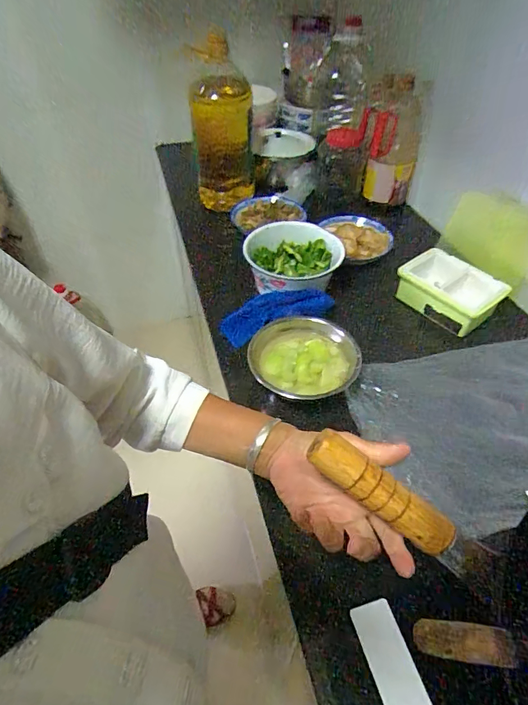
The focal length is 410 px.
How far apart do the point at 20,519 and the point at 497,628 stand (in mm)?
457

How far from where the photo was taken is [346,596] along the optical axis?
45.9 cm

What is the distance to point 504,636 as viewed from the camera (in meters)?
0.41

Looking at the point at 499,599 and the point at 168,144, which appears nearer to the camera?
the point at 499,599

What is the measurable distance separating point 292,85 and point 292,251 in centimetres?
87.0

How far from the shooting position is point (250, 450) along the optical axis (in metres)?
0.41

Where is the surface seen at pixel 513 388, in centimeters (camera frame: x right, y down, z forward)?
(39.8, 5.8, 65.5)

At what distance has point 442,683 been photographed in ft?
1.36

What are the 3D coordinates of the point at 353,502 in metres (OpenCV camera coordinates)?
(0.079, 0.133, 0.363)

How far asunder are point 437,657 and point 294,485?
249 millimetres

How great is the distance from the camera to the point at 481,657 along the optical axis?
0.41 metres

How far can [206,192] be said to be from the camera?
1.07 meters

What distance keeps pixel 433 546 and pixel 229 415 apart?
213 millimetres

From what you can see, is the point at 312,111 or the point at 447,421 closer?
the point at 447,421

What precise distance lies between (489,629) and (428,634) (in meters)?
0.06

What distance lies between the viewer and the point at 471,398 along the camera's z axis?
0.64 m

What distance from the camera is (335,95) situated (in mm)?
1215

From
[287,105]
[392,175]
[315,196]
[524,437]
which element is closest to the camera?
[524,437]

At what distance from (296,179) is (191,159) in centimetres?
27.5

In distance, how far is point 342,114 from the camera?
1187 millimetres

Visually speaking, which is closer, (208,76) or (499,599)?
(499,599)

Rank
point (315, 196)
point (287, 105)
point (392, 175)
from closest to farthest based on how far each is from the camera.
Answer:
point (392, 175) → point (315, 196) → point (287, 105)

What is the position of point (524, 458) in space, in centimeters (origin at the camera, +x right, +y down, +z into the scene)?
(37.0, 15.1, 58.3)
